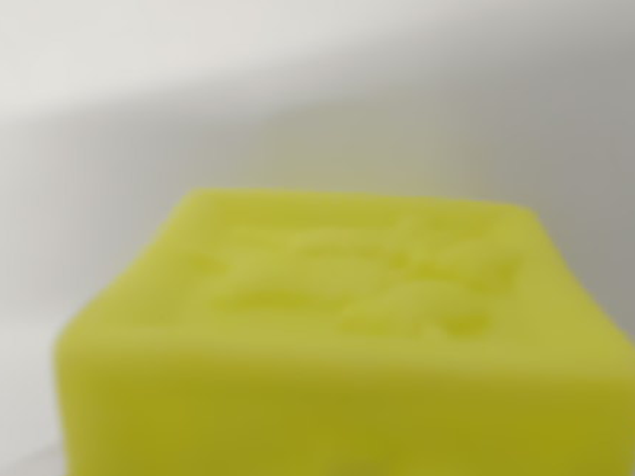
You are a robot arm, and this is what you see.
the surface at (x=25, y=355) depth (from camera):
6 in
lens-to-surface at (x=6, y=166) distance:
6 in
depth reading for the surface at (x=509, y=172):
5 in
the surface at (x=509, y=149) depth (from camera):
5 in
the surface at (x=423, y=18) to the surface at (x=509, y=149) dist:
1 in
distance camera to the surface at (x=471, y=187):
5 in
